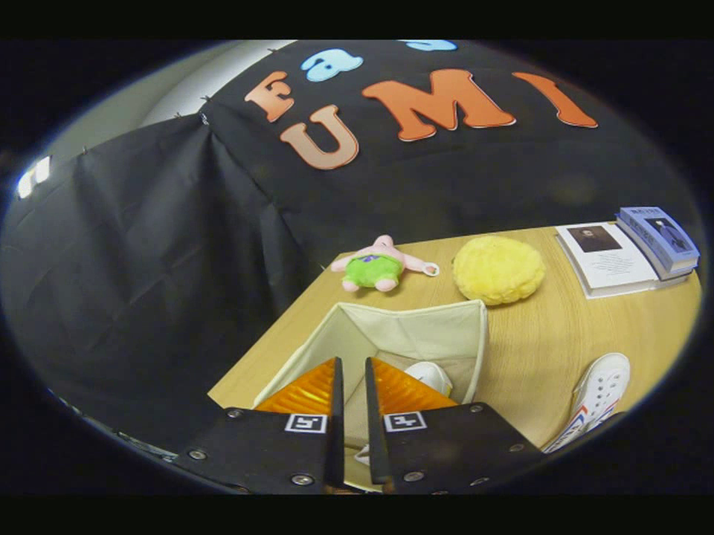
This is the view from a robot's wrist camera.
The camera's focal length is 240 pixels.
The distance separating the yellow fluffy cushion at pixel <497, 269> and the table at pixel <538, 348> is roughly 148 mm.
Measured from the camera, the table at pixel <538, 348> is 250 mm away.
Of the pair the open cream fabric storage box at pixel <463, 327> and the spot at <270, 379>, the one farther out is the spot at <270, 379>.
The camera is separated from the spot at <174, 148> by 626 mm.
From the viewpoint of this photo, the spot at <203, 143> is 713 mm away.
